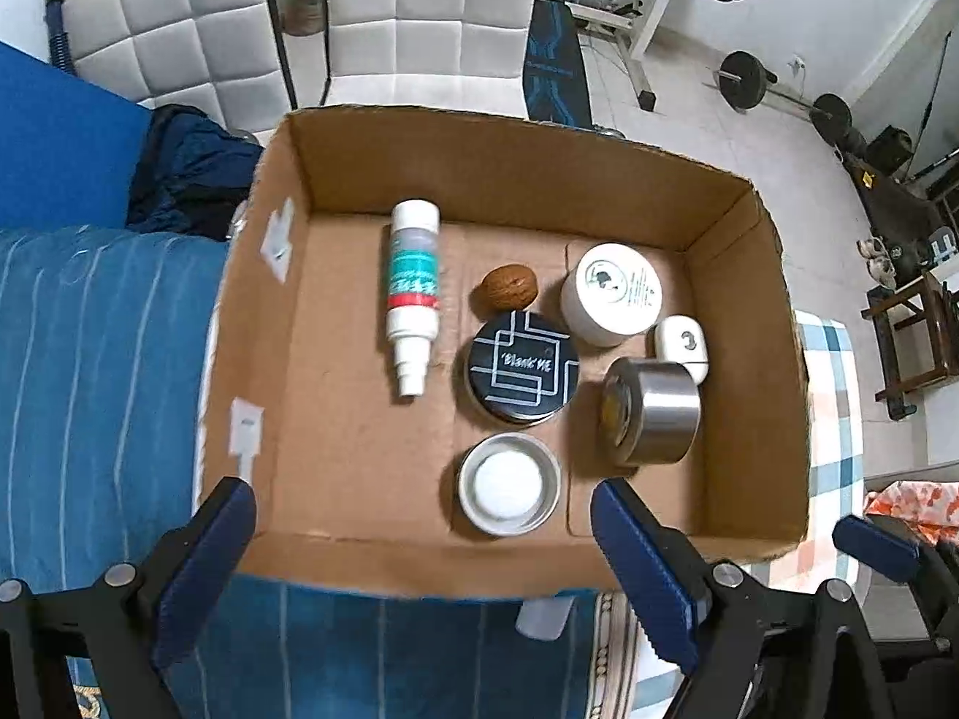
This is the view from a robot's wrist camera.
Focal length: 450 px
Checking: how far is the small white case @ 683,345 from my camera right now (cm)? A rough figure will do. About 29 cm.
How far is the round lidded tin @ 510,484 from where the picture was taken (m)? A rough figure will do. About 0.26 m.
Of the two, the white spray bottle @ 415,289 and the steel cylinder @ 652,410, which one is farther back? The white spray bottle.
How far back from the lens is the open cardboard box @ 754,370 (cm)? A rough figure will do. About 25 cm.
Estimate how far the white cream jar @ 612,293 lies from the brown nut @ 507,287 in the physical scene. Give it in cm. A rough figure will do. About 7 cm.
